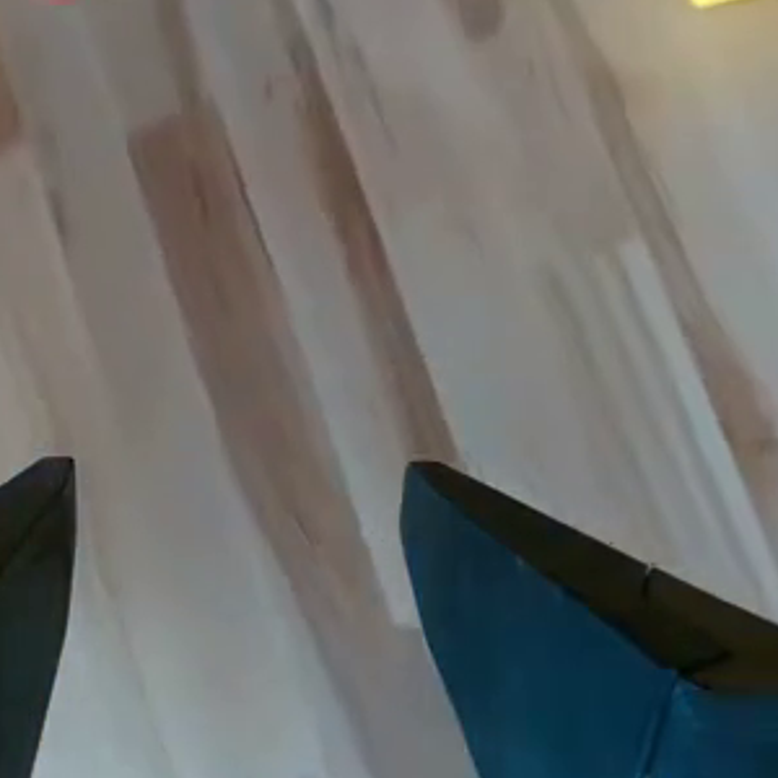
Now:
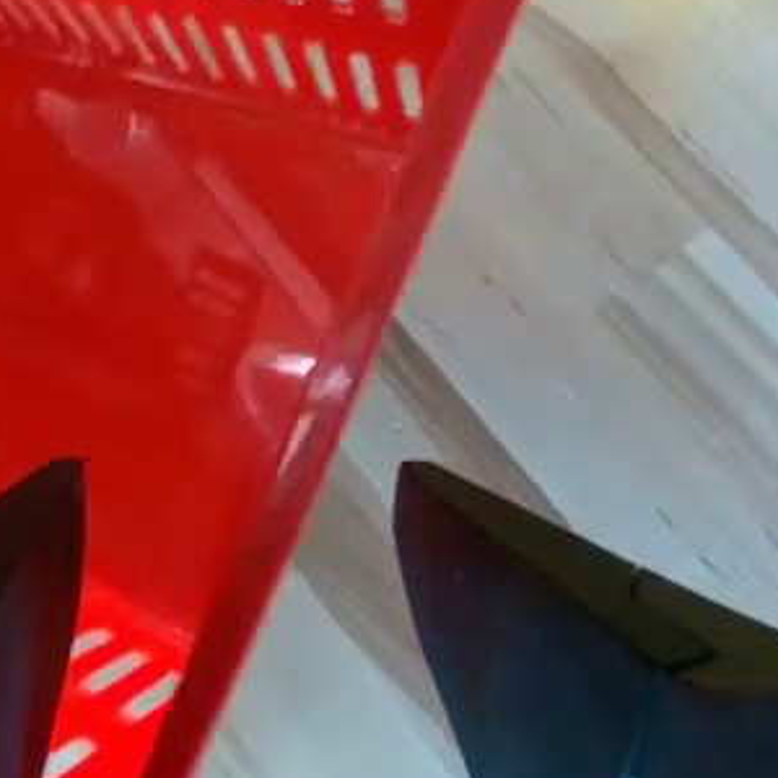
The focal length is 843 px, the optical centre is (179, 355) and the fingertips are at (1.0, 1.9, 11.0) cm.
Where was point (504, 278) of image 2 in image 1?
[476, 222]
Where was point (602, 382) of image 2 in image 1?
[518, 332]
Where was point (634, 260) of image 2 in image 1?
[578, 245]
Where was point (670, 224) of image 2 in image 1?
[614, 224]
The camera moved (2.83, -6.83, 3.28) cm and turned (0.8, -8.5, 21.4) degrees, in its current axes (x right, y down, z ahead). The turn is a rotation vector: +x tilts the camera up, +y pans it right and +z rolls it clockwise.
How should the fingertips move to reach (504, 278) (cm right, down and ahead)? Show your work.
Same point in image 1: (476, 222)
Lens distortion: small
With the camera's turn undone = (476, 222) rotated by (-0.8, 8.5, -21.4) degrees = (548, 97)
Shift in y = 97 - 278 = -181 px
Pixels from centre = 97 - 355 = -258 px
Depth = (focal length * move down - pixels from centre * move ahead) / shift = (843 * (-6.83) - (-258) * 3.28) / (-181) = (-5757.69 - (-846.24)) / (-181) = -4911.45 / (-181) = 27.1 cm
Right of the camera = (x - centre x) * depth / focal length = (504 - 179) * 27.1 / 843 = 10.4 cm
Down from the camera = (y - centre y) * depth / focal length = (278 - 355) * 27.1 / 843 = -2.5 cm
From the fingertips = (right, down, depth) - fingertips = (10.4, -2.5, 27.1) - (1.0, 1.9, 11.0) = (9.4, -4.4, 16.1) cm
Between the fingers? no
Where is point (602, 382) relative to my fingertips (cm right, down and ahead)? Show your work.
Same point in image 1: (518, 332)
Lens distortion: small
With the camera's turn undone = (518, 332) rotated by (-0.8, 8.5, -21.4) degrees = (637, 187)
Shift in y = 187 - 382 = -195 px
Pixels from centre = 187 - 355 = -168 px
Depth = (focal length * move down - pixels from centre * move ahead) / shift = (843 * (-6.83) - (-168) * 3.28) / (-195) = (-5757.69 - (-551.04)) / (-195) = -5206.65 / (-195) = 26.7 cm
Right of the camera = (x - centre x) * depth / focal length = (602 - 179) * 26.7 / 843 = 13.4 cm
Down from the camera = (y - centre y) * depth / focal length = (382 - 355) * 26.7 / 843 = 0.9 cm
From the fingertips = (right, down, depth) - fingertips = (13.4, 0.9, 26.7) - (1.0, 1.9, 11.0) = (12.4, -1.0, 15.7) cm
Between the fingers? no
